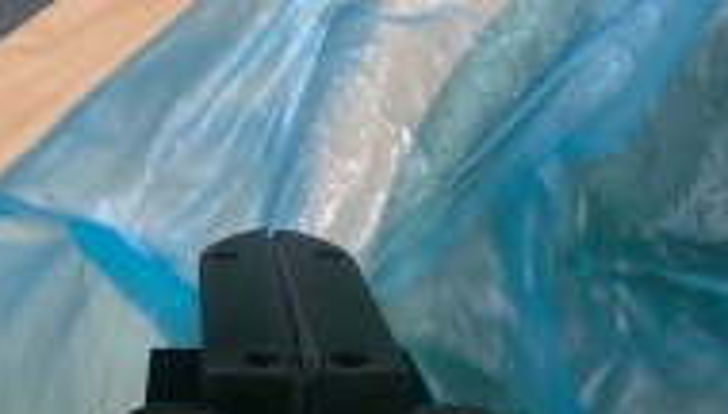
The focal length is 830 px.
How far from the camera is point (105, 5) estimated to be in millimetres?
436

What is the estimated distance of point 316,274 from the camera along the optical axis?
0.115 meters

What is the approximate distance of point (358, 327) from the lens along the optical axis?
93 mm

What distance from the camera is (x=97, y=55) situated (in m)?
0.415

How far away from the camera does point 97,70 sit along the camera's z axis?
41.0cm

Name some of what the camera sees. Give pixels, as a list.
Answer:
- blue film (626, 105)

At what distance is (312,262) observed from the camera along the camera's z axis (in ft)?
0.395
